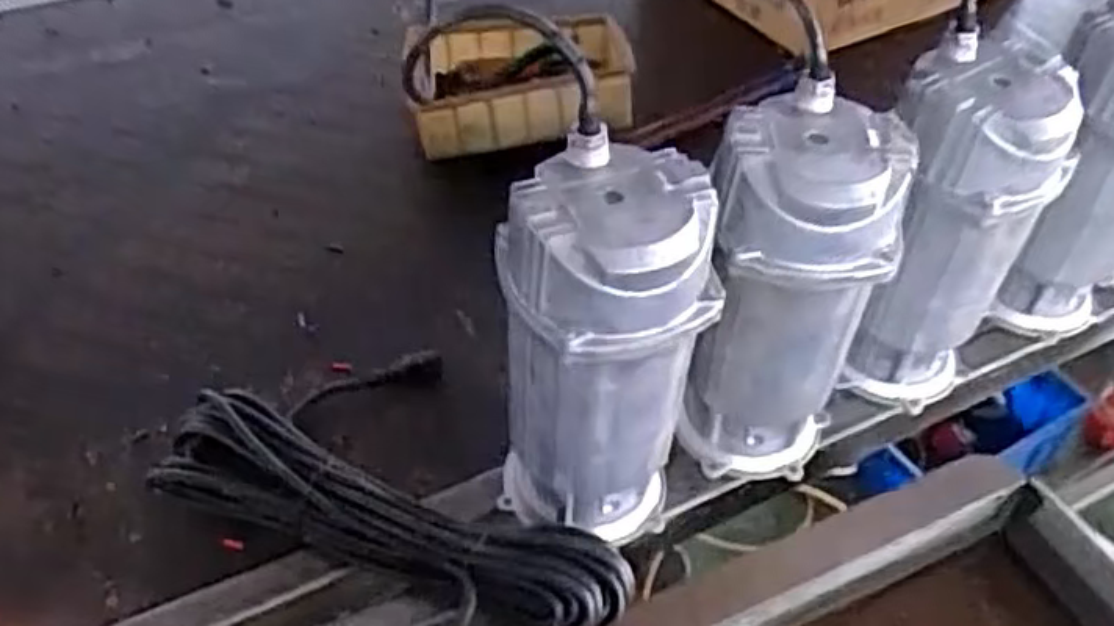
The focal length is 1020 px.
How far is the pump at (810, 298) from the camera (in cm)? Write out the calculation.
Edges: (833, 74), (764, 474)
Actual size ≈ 29.8 cm
Apparent size = √((833 - 764)² + (474 - 74)²) = 406 px
Distance = focal length × actual size / apparent size = 1020 × 29.8 / 406 = 74.9 cm
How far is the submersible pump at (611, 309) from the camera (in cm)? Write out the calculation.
Edges: (603, 125), (613, 542)
Actual size ≈ 28.6 cm
Apparent size = √((613 - 603)² + (542 - 125)²) = 417 px
Distance = focal length × actual size / apparent size = 1020 × 28.6 / 417 = 70.0 cm
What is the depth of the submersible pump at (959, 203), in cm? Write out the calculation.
Edges: (988, 38), (911, 405)
Actual size ≈ 29.8 cm
Apparent size = √((988 - 911)² + (405 - 38)²) = 375 px
Distance = focal length × actual size / apparent size = 1020 × 29.8 / 375 = 81.1 cm
